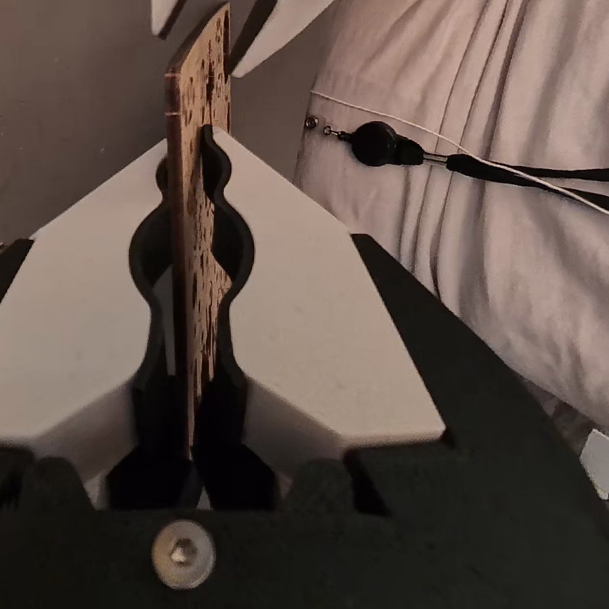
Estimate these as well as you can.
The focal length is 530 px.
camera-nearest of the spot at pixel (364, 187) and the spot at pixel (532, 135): spot at pixel (532, 135)
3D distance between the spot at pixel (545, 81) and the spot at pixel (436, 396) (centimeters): 32.7
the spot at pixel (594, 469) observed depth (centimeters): 161.1
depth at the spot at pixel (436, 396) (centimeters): 7.7
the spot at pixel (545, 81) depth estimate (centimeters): 33.6
